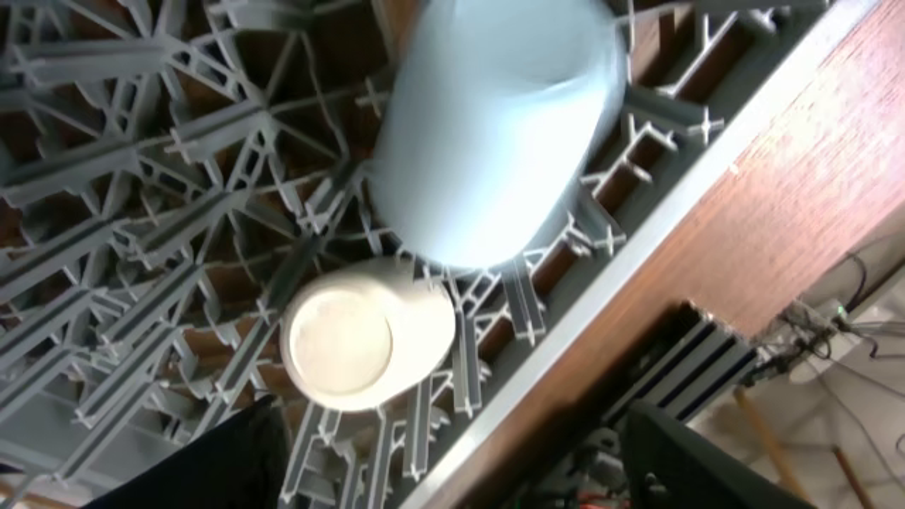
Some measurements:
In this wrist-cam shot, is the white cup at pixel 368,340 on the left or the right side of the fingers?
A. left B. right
A

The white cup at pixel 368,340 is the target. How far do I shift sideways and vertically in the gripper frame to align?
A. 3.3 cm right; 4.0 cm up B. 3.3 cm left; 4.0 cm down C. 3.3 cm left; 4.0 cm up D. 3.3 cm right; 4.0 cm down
B

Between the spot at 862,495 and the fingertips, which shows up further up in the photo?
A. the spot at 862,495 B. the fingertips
B

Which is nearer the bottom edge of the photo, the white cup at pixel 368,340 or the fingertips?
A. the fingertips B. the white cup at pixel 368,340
A

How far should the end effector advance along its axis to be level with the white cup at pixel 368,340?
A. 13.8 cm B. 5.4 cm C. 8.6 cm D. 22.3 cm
C

